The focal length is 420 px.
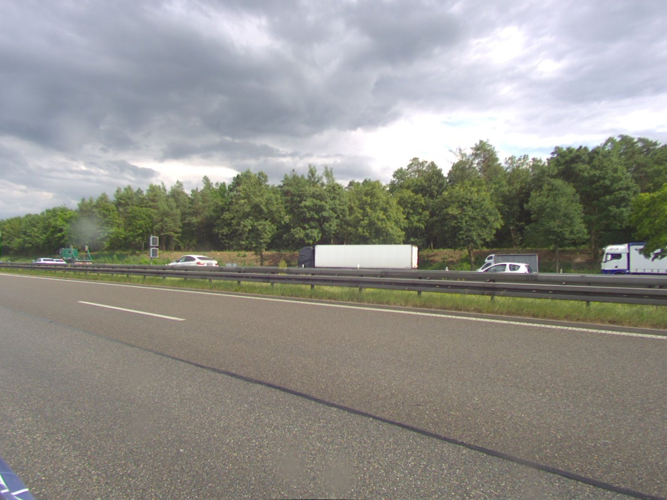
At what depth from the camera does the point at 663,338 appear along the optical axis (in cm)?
788

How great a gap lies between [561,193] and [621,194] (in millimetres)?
7337

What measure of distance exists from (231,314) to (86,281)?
19775mm

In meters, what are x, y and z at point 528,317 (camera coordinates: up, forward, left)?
(-1.42, 9.20, -4.22)

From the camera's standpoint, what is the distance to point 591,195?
56982 millimetres

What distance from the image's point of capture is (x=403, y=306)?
11055 millimetres

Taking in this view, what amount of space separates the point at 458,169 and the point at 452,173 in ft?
5.70

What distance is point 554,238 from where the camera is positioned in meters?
48.3

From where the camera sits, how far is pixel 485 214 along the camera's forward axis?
2171 inches

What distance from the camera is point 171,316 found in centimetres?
997

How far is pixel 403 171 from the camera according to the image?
79.5 metres

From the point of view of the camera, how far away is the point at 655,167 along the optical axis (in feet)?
191

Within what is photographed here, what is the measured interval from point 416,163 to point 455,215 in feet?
91.6

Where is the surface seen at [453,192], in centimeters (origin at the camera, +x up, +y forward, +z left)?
(763, 5751, -1640)

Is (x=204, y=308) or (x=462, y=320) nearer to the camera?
(x=462, y=320)

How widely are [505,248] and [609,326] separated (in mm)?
66182

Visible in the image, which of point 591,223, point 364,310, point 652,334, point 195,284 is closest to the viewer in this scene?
point 652,334

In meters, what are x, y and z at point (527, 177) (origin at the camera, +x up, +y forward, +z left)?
(11.34, 67.98, -31.07)

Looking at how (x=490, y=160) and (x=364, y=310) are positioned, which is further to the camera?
(x=490, y=160)

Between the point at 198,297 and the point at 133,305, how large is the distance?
2.30 m

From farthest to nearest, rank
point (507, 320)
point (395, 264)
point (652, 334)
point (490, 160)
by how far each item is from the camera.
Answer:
point (490, 160) → point (395, 264) → point (507, 320) → point (652, 334)

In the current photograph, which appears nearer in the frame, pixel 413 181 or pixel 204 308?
pixel 204 308

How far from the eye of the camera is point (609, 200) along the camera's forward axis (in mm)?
51579
